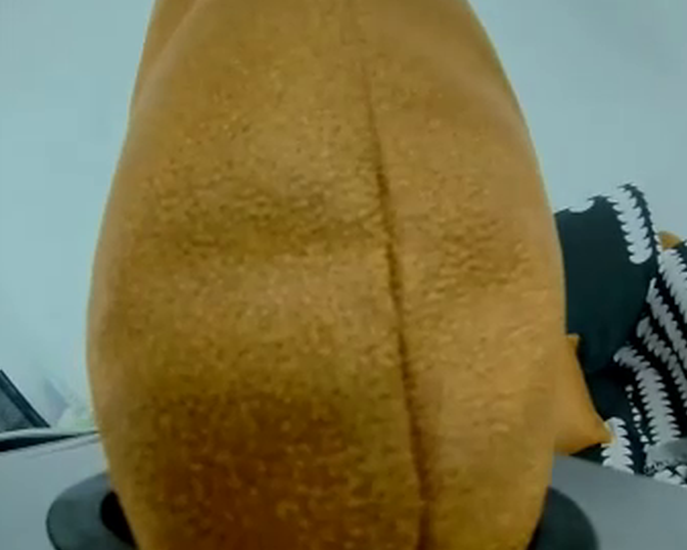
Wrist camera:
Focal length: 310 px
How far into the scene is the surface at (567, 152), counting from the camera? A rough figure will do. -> The camera sees the surface at (567, 152) at a depth of 45 centimetres.
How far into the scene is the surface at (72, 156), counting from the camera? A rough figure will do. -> The camera sees the surface at (72, 156) at a depth of 62 centimetres.
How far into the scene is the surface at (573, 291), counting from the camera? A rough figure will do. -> The camera sees the surface at (573, 291) at a depth of 48 centimetres.
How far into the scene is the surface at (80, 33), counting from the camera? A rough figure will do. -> The camera sees the surface at (80, 33) at a depth of 46 centimetres.
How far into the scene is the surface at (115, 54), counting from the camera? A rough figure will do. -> The camera sees the surface at (115, 54) at a depth of 48 centimetres.
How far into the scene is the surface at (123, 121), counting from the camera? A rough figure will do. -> The camera sees the surface at (123, 121) at a depth of 56 centimetres.
